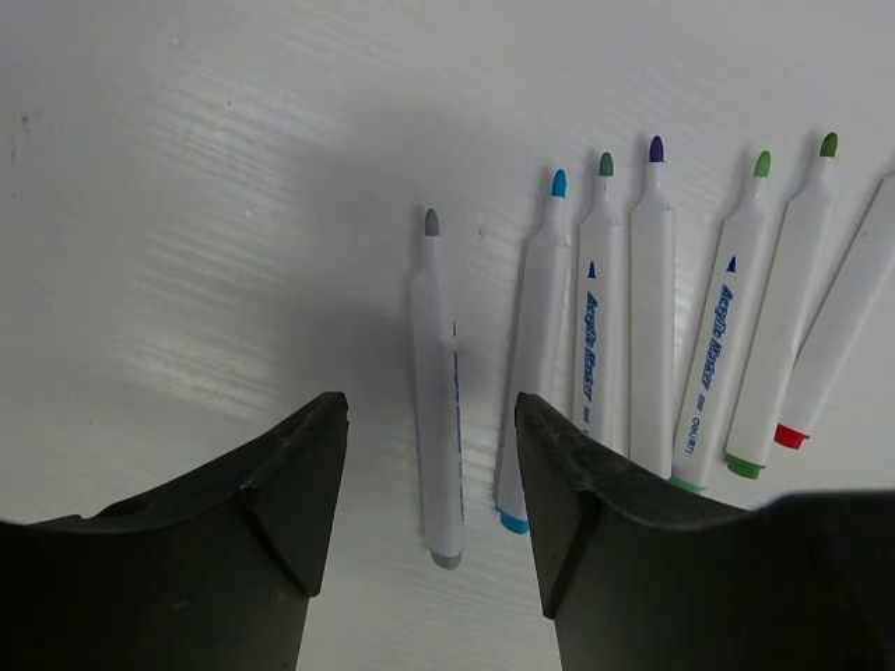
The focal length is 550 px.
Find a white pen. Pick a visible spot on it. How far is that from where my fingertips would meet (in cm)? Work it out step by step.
Where the fingertips would meet: at (429, 403), depth: about 14.9 cm
White pen: at (430, 311), depth: about 15.9 cm
Forward = object depth - fingertip depth = 15.9 - 14.9 = 1.0 cm
Right of the fingertips: about 0.0 cm
Down from the fingertips: about -2.6 cm
Total distance = sqrt(forward^2 + right^2 + down^2) = sqrt(1.0^2 + 0.0^2 + (-2.6)^2) = 2.8 cm
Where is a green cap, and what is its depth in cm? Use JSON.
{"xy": [741, 467], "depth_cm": 18.7}
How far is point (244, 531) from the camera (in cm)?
8.0
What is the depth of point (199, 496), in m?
0.08
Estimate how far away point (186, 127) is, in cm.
13.8
